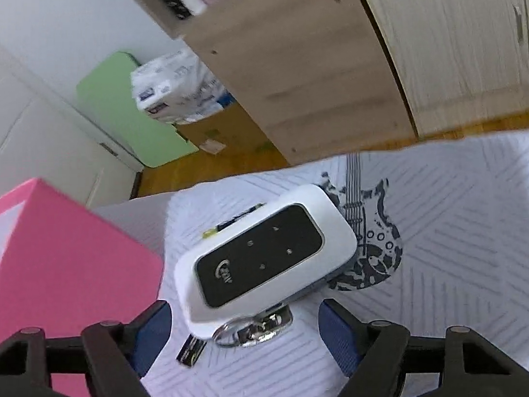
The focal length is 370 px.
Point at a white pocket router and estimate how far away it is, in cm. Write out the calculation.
Location: (284, 250)
Endpoints: (181, 307), (343, 217)
Size in pixels = sqrt((343 - 181)^2 + (307 - 217)^2) = 185 px
Actual size ≈ 9.6 cm
Distance from the camera = focal length * actual size / size in pixels = 370 * 9.6 / 185 = 19.2 cm
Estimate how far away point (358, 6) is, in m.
0.680
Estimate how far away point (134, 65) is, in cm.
129.0
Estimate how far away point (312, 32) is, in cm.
77.1
